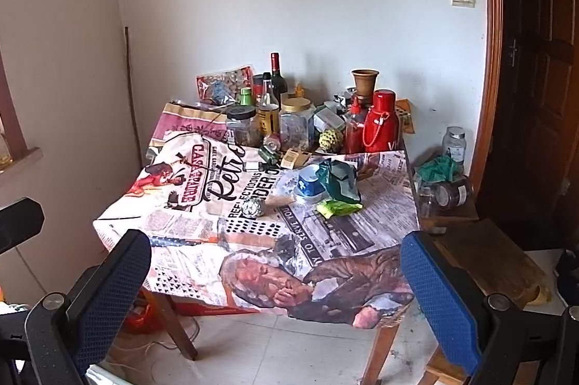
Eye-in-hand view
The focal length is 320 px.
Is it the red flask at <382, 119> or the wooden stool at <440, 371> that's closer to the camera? wooden stool
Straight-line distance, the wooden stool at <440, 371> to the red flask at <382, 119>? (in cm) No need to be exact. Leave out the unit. 66
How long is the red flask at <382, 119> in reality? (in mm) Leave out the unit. 167
